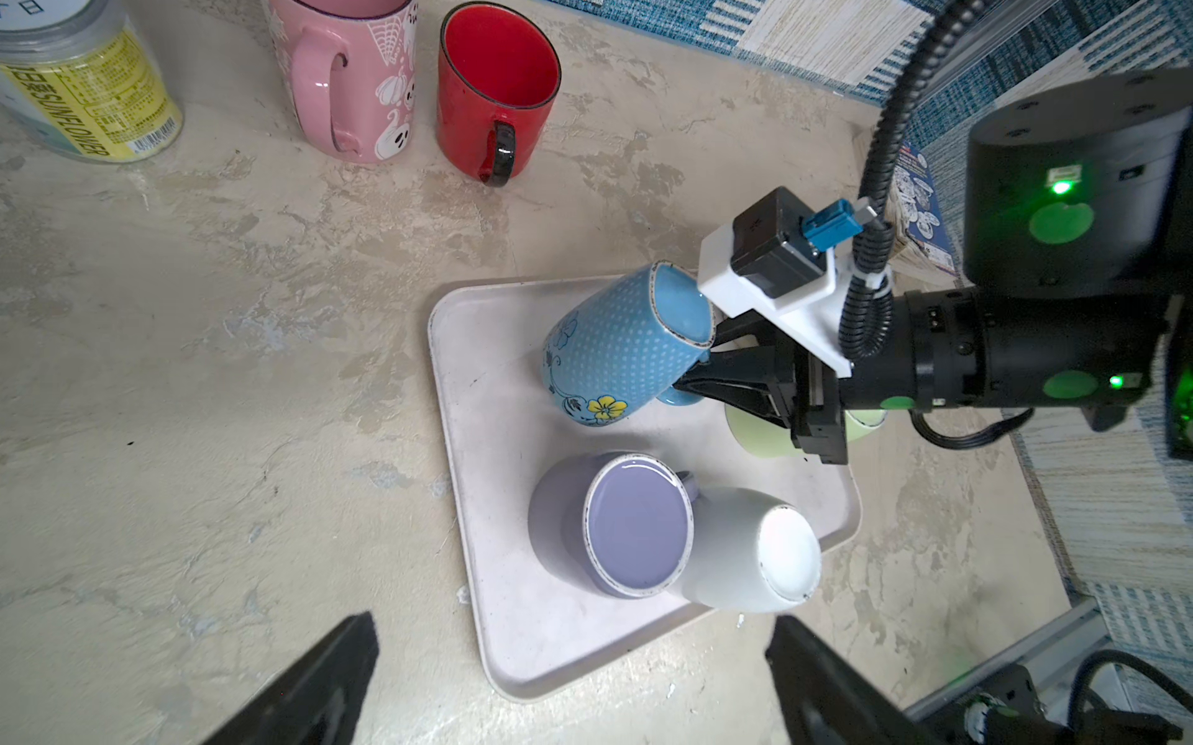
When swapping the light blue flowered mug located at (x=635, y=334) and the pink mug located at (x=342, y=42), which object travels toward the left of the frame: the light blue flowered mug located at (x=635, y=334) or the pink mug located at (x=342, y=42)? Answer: the light blue flowered mug
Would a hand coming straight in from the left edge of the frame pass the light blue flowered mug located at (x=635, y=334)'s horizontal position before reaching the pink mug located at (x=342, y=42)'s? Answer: no
